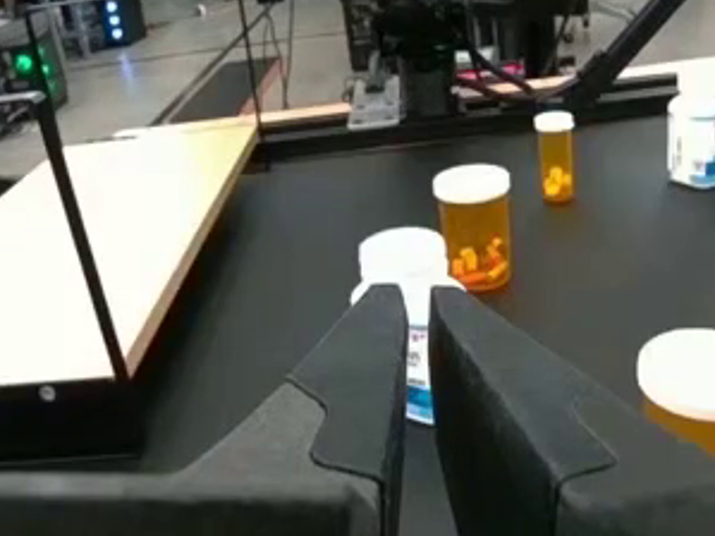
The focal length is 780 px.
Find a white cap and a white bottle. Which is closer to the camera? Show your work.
White cap: pixel (706, 374), depth ≈ 26.3 cm
White bottle: pixel (706, 111), depth ≈ 53.2 cm
Comparison: 26.3 < 53.2
Closer to the camera: white cap
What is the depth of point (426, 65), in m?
0.730
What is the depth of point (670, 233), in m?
0.499
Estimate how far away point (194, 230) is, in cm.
50.4
